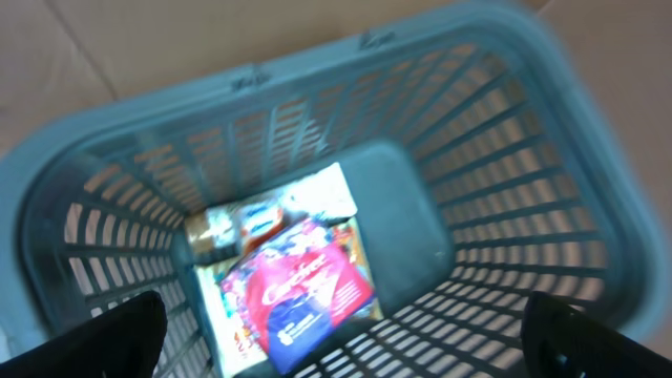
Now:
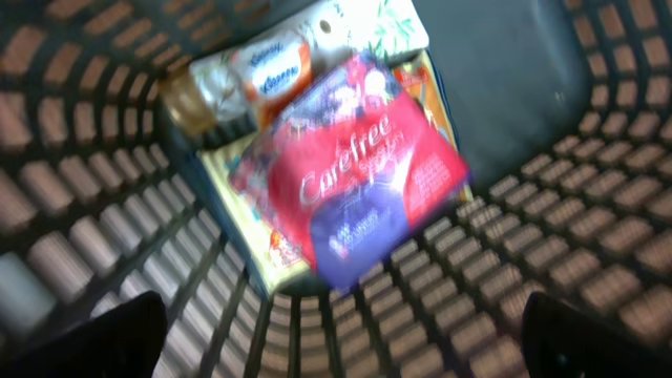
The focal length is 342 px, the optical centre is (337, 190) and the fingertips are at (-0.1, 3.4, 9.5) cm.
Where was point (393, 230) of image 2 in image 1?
[322, 329]
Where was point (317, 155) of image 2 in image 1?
[278, 273]
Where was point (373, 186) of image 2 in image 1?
[311, 296]
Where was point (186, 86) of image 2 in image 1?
[202, 222]
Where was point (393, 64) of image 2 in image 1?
[332, 223]
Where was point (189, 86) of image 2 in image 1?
[204, 223]
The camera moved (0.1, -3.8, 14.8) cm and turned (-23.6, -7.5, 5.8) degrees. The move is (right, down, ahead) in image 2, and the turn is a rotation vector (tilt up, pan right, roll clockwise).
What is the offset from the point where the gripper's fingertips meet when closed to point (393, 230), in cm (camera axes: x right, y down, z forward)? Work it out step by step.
Match in image 1: (322, 329)
Lens distortion: small
Corrected for the turn = (322, 329) rotated by (23.6, 7.5, -5.8) degrees = (373, 180)
Shift in y = 180 − 230 = -50 px
Pixels from centre = 180 − 190 = -10 px
Depth = (focal length × move down − pixels from centre × move ahead) / shift = (342 × (-3.8) − (-10) × 14.8) / (-50) = (-1299.6 − (-148)) / (-50) = -1151.6 / (-50) = 23.0 cm
Right of the camera = (x − centre x) × depth / focal length = (393 − 337) × 23.0 / 342 = 3.8 cm
Down from the camera = (y − centre y) × depth / focal length = (230 − 190) × 23.0 / 342 = 2.7 cm
From the fingertips = (right, down, depth) − fingertips = (3.8, 2.7, 23.0) − (-0.1, 3.4, 9.5) = (3.9, -0.7, 13.5) cm
Between the fingers? no
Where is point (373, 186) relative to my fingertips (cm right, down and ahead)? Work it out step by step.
Match in image 1: (311, 296)
Lens distortion: small
Corrected for the turn = (311, 296) rotated by (23.6, 7.5, -5.8) degrees = (360, 152)
Shift in y = 152 − 186 = -34 px
Pixels from centre = 152 − 190 = -38 px
Depth = (focal length × move down − pixels from centre × move ahead) / shift = (342 × (-3.8) − (-38) × 14.8) / (-34) = (-1299.6 − (-562.4)) / (-34) = -737.2 / (-34) = 21.7 cm
Right of the camera = (x − centre x) × depth / focal length = (373 − 337) × 21.7 / 342 = 2.3 cm
Down from the camera = (y − centre y) × depth / focal length = (186 − 190) × 21.7 / 342 = -0.3 cm
From the fingertips = (right, down, depth) − fingertips = (2.3, -0.3, 21.7) − (-0.1, 3.4, 9.5) = (2.4, -3.7, 12.2) cm
Between the fingers? no
